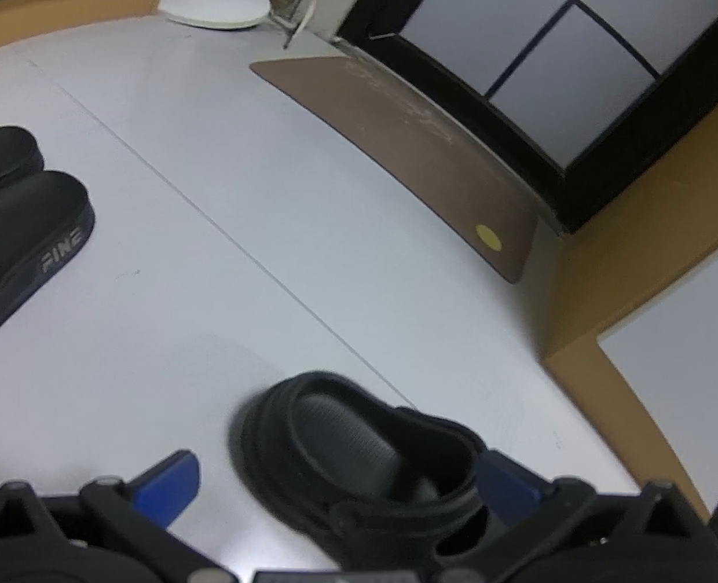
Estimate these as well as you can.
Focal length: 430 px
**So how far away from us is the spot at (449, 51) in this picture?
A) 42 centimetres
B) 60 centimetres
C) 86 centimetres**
C

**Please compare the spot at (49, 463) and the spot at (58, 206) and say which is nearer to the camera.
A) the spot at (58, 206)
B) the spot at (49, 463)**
B

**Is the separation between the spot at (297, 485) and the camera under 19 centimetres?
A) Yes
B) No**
B

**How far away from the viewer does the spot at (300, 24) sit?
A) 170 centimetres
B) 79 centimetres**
B

